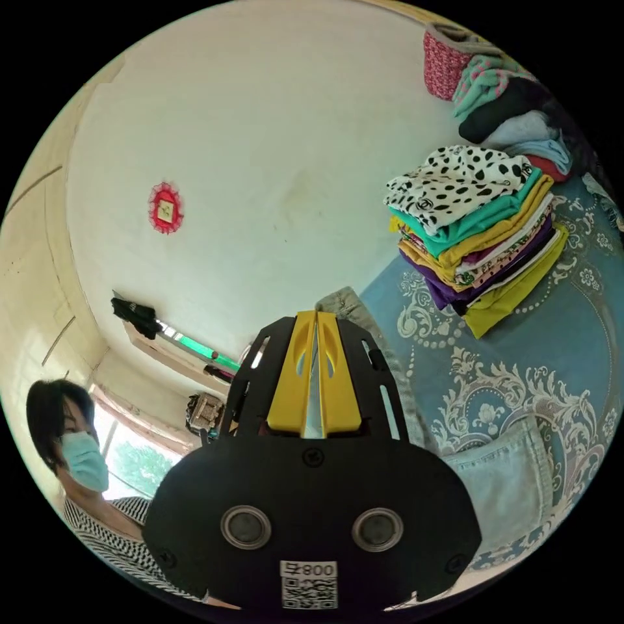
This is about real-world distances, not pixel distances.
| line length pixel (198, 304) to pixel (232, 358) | 59.5 centimetres |
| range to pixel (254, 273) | 87.0 centimetres |
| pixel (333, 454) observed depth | 4.5 centimetres |
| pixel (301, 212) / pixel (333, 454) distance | 76.4 centimetres |
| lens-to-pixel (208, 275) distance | 89.4 centimetres |
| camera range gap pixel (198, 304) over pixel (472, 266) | 82.8 centimetres |
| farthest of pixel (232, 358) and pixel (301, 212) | Pixel (232, 358) |
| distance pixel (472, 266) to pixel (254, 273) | 86.6 centimetres |
